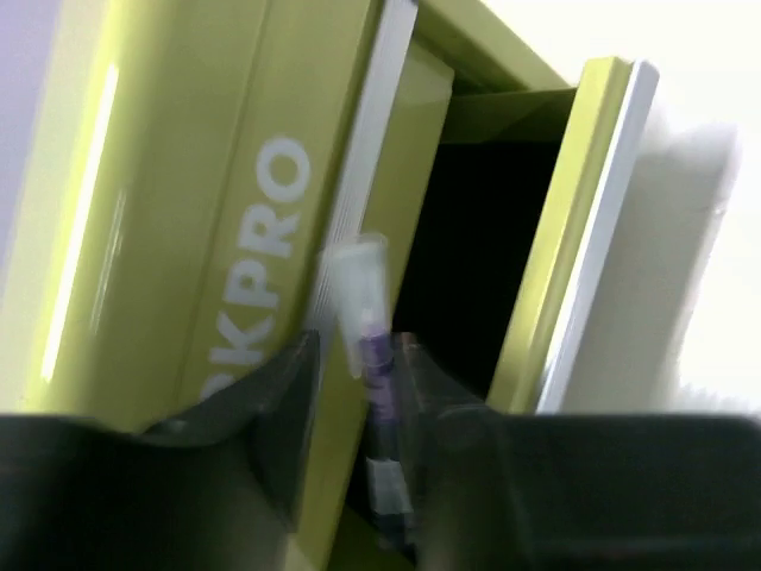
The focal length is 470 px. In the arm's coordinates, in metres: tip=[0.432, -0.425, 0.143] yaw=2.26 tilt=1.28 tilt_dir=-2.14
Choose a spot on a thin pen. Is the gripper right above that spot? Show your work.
Thin pen: at (371, 345)
Where the gripper would land: (354, 342)
Gap right in the image: about 0.007 m
Gap up in the image: about -0.002 m
Image right, in the arm's axes = (cos(yaw), sin(yaw)) = (cos(2.26), sin(2.26)) = (-0.636, 0.772)
Image up, in the arm's axes = (-sin(yaw), cos(yaw)) = (-0.772, -0.636)
Move = gap right * image right + gap up * image up = 0.007 * (-0.636, 0.772) + (-0.002) * (-0.772, -0.636) = (-0.003, 0.007) m
Goal = tip + move = (0.432, -0.425) + (-0.003, 0.007) = (0.429, -0.418) m
Distance to move = sqrt((-0.003)^2 + 0.007^2) = 0.008 m
Lined up (within 0.02 m)? 0.008 < 0.02, so yes
